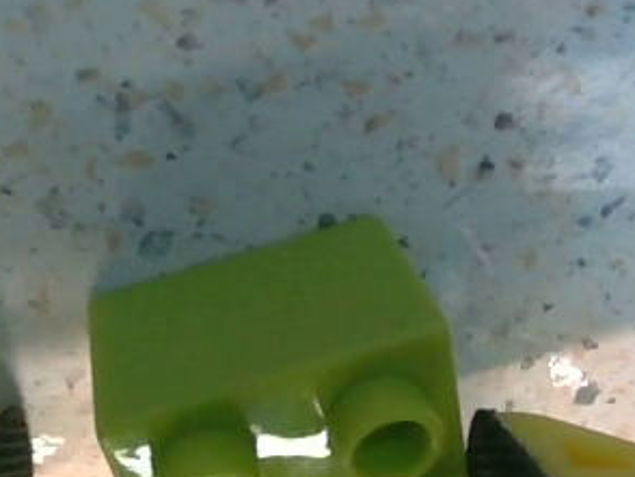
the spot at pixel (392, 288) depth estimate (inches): 3.2
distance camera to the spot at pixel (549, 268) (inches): 4.0
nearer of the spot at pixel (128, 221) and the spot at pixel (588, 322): spot at pixel (128, 221)
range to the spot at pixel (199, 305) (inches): 3.2
